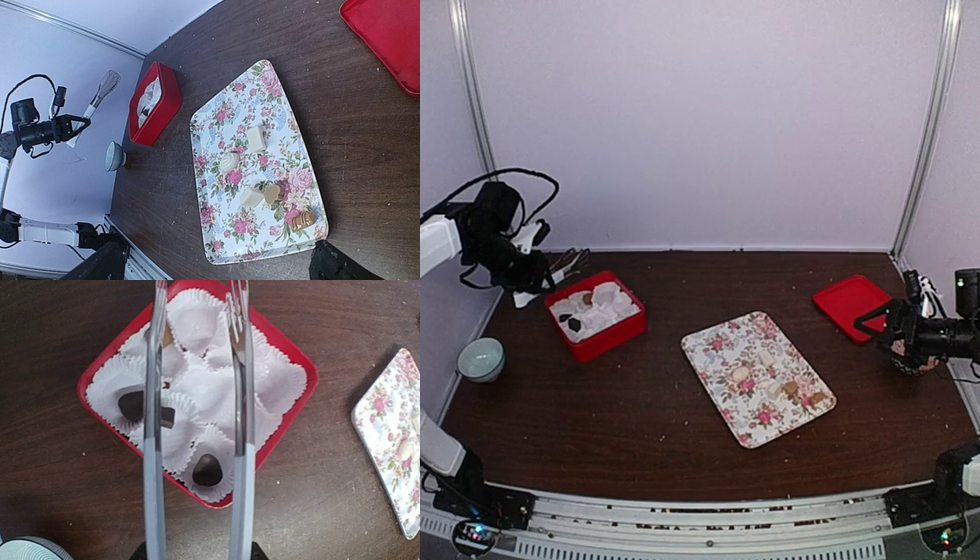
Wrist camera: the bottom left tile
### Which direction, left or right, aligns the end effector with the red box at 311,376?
Right

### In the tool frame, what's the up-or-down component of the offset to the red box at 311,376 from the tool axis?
Up: 1.2 inches

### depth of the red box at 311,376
Roughly 10.0 inches

